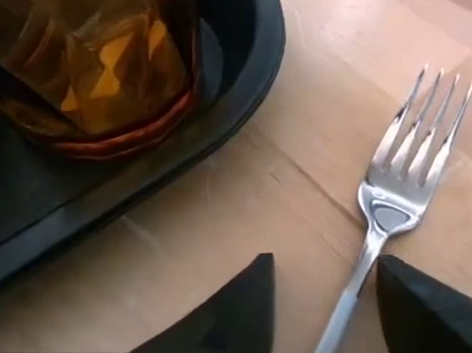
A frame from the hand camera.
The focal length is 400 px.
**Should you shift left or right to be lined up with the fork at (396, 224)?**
Right.

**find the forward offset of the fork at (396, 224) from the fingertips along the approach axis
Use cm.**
1.5 cm.

